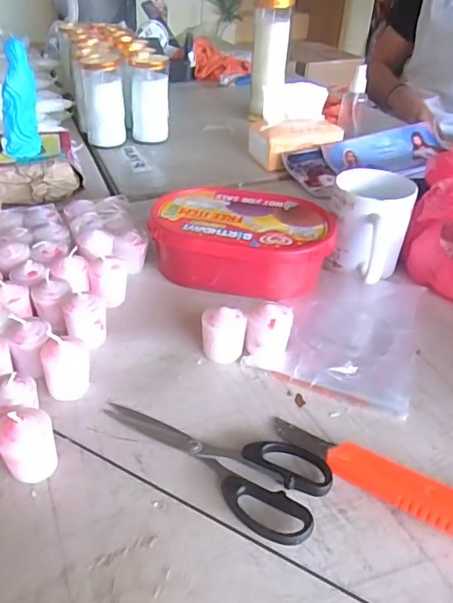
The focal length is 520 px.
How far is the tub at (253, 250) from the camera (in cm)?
56.6
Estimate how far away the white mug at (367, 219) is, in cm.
53.8
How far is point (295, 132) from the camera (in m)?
0.77
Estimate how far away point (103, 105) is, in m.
0.87
